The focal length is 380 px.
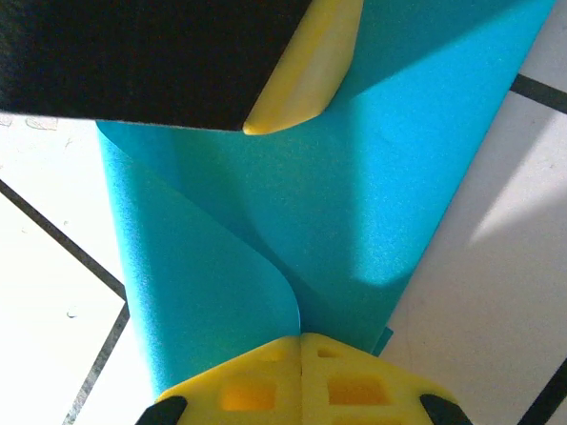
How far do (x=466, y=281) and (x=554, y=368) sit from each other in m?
0.024

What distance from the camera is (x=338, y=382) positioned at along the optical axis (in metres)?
0.070

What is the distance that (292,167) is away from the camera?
0.097m

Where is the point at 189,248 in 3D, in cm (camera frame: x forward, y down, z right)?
(10.4, 1.0, -2.6)

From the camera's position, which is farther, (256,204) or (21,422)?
(21,422)

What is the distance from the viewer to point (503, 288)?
8.0cm

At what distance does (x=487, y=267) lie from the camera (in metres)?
0.082

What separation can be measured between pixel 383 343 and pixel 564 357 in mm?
37

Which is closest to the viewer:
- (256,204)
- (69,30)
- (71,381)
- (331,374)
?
(69,30)

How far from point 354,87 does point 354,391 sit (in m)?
0.068

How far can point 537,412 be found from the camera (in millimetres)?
77

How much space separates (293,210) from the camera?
0.096 meters

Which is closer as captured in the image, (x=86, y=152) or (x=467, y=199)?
(x=467, y=199)

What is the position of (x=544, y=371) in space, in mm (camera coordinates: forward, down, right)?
(77, 33, 55)

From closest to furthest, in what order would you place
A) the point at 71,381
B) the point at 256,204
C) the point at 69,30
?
the point at 69,30 → the point at 256,204 → the point at 71,381

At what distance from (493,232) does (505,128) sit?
0.023 m

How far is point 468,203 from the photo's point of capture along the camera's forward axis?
0.084 meters

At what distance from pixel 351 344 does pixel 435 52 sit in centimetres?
7.1

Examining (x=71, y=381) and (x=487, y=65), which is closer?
(x=487, y=65)

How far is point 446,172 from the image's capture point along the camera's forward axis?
0.084 meters

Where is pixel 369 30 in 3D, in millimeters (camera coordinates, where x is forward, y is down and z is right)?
(92, -44, 21)

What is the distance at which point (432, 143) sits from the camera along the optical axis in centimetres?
8.5
